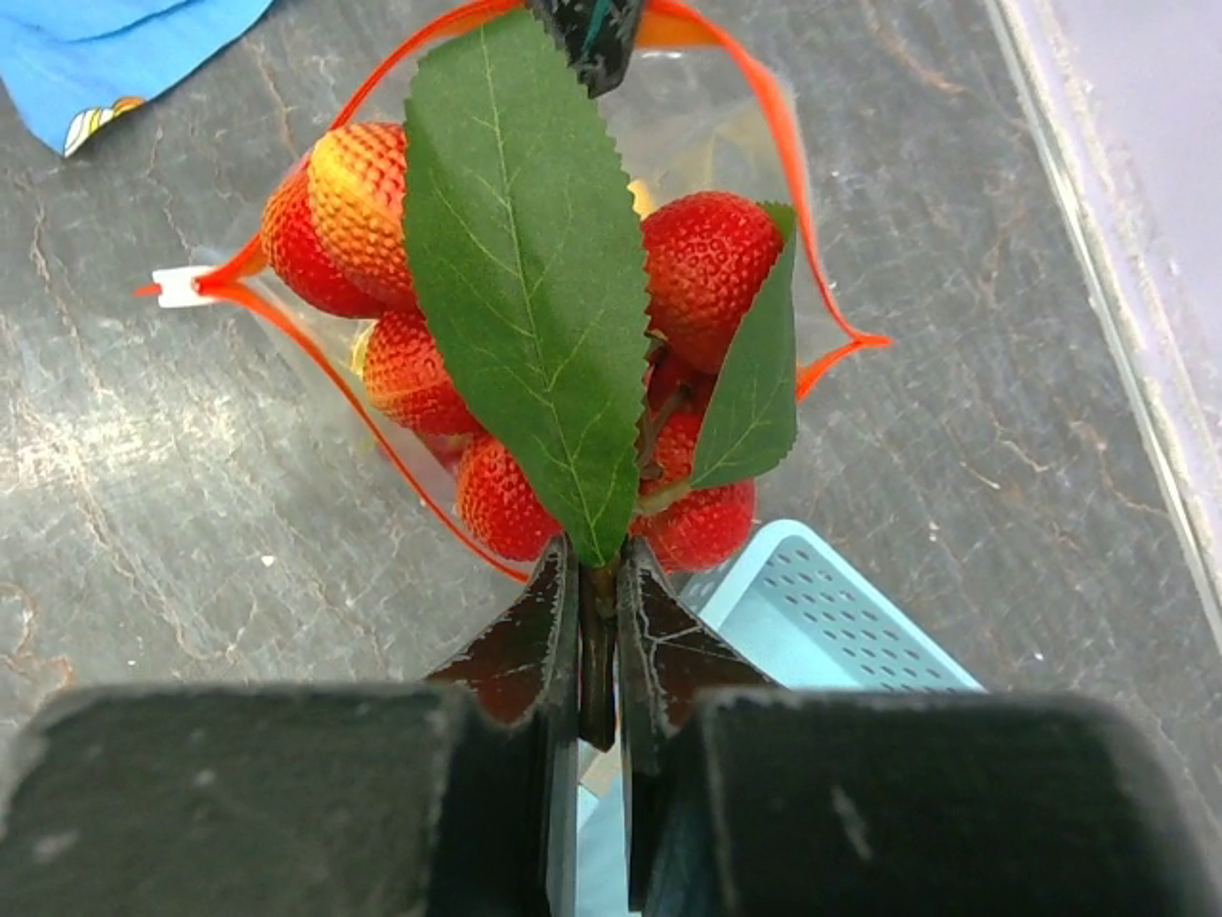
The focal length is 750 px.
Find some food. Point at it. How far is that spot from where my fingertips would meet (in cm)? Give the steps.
Where the fingertips would meet: at (601, 545), depth ≈ 14.9 cm
Food: at (715, 243), depth ≈ 15.3 cm
Forward = object depth - fingertip depth = 15.3 - 14.9 = 0.4 cm
Right of the fingertips ≈ 2.3 cm
Down from the fingertips ≈ -6.1 cm
Straight-line distance = sqrt(forward^2 + right^2 + down^2) = sqrt(0.4^2 + 2.3^2 + (-6.1)^2) = 6.5 cm
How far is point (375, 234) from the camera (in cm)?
13.9
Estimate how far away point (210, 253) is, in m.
0.35
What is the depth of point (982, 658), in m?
0.45
